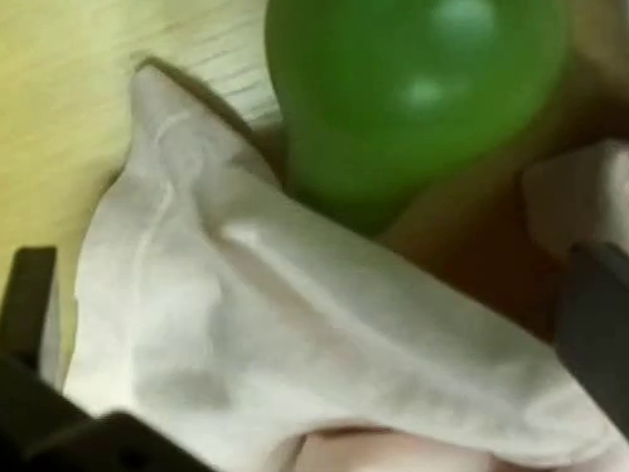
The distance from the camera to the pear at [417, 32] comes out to 19.3 centimetres.
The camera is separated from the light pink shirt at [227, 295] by 24.9 centimetres.
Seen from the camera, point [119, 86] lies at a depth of 26.2 centimetres.
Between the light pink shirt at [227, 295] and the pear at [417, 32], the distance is 9.2 centimetres.
